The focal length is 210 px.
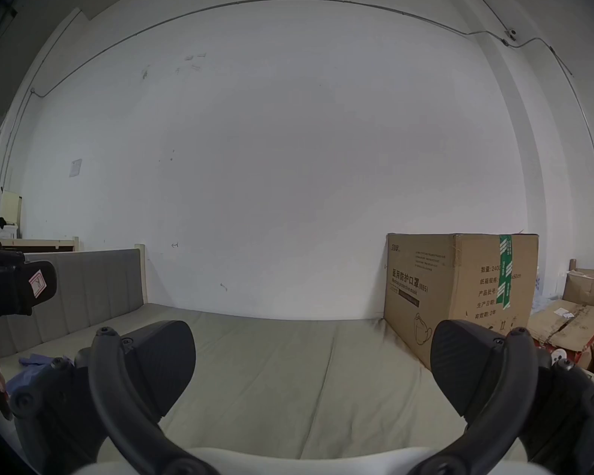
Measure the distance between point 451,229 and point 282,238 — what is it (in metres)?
1.06

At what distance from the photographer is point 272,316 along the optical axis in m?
1.17

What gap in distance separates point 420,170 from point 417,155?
0.10m

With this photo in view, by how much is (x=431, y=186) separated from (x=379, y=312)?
83.6 centimetres

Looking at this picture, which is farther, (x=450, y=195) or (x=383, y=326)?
(x=450, y=195)

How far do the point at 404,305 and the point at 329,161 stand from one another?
2.835 ft

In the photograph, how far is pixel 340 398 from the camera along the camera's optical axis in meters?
0.50

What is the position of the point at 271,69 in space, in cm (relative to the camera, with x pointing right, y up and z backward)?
(-19.6, 115.0, -115.9)

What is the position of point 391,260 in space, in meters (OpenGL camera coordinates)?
(0.509, -0.130, -1.081)

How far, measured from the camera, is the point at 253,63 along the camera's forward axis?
1.16 m

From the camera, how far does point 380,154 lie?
113.8 cm

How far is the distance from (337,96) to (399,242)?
97.9 cm

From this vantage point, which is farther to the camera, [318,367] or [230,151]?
[230,151]

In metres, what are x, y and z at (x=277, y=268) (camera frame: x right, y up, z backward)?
(-0.109, -0.170, -1.168)

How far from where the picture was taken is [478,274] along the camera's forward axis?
0.52 m

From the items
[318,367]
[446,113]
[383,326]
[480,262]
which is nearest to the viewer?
[480,262]

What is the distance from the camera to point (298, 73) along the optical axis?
1152 millimetres

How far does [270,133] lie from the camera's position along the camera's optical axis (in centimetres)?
116.4

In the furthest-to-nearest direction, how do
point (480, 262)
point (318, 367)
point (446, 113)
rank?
point (446, 113), point (318, 367), point (480, 262)

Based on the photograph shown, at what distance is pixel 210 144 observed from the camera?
3.859ft

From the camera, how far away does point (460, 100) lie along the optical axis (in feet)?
3.54

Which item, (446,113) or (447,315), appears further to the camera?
(446,113)

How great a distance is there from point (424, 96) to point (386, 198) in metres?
0.86
